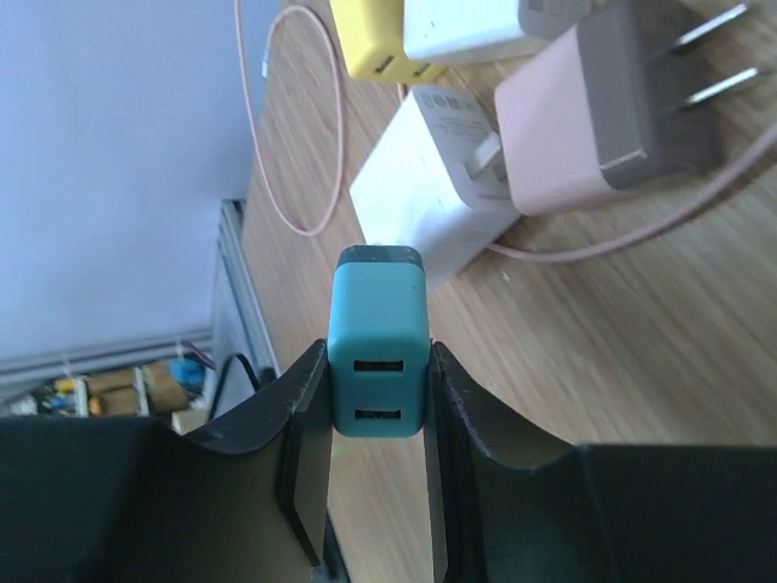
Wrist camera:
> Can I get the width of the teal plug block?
About 1.0 inches
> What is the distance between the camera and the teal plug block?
About 4.6 inches
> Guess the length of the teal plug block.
About 2.1 inches
